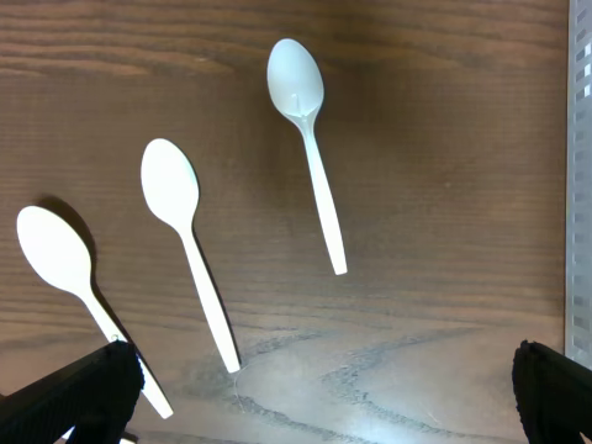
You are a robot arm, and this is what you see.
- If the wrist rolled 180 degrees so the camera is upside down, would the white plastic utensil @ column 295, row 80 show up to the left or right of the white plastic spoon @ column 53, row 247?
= left
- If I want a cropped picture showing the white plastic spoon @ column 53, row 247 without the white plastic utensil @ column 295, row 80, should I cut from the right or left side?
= right
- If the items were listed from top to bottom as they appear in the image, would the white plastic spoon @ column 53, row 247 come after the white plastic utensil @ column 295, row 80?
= yes
